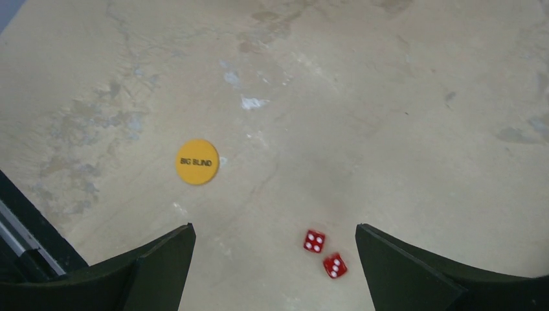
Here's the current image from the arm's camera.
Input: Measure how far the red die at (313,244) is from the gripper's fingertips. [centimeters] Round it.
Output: 12
